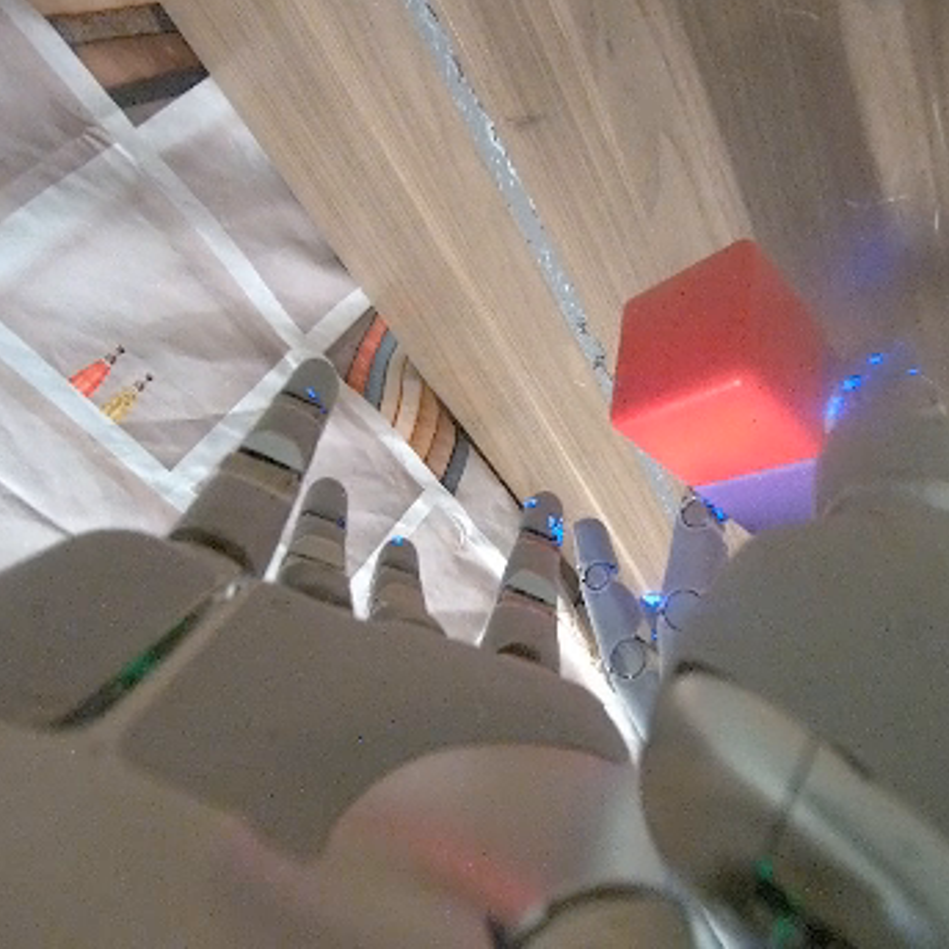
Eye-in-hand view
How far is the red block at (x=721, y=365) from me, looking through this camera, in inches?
It's roughly 5.7 inches from the lens.

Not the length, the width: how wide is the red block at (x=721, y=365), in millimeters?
The red block at (x=721, y=365): about 56 millimeters.

